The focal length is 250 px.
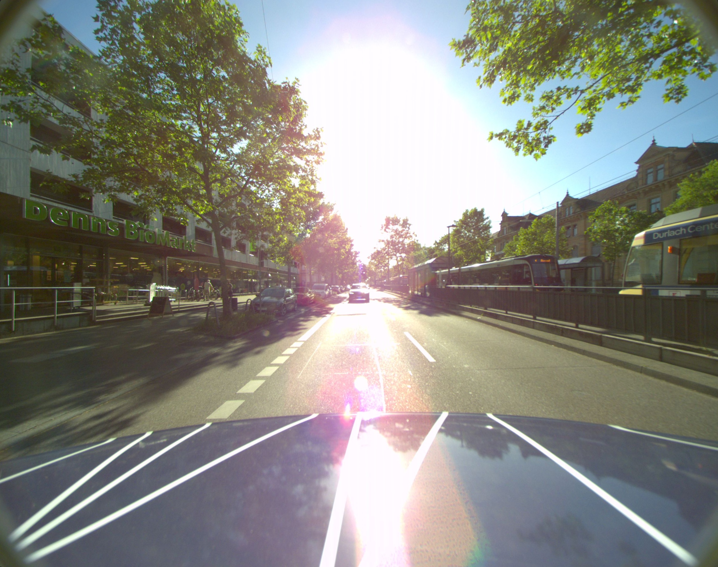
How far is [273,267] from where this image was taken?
45308 millimetres

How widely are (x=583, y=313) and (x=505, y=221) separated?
71.8m

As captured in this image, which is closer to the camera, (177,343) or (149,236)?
(177,343)

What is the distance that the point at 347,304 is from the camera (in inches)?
803

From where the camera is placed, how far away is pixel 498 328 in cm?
816

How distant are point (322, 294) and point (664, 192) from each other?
44.8m

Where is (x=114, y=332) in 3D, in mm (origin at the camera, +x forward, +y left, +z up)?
(8759, 8550, -1609)

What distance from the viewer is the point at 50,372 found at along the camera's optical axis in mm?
4897

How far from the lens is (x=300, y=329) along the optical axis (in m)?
9.63

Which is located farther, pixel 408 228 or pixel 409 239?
pixel 409 239

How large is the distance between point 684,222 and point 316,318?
12.9 metres

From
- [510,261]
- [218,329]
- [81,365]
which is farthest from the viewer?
[510,261]

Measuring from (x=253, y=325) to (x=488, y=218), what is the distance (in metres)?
37.6

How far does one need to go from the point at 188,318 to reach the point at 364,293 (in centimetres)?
1427

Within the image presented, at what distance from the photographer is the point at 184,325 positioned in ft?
33.5

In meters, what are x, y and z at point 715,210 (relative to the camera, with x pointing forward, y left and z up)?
(6.33, -8.91, 1.90)

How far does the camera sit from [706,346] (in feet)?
11.8

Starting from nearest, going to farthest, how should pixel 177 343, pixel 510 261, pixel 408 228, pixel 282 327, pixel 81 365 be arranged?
1. pixel 81 365
2. pixel 177 343
3. pixel 282 327
4. pixel 510 261
5. pixel 408 228

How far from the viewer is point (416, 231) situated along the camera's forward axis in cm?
3723

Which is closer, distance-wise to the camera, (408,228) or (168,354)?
(168,354)

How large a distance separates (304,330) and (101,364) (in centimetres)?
538

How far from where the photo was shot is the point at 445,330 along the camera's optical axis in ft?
28.2

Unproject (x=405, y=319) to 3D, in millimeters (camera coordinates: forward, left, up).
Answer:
(11659, -2072, -1511)
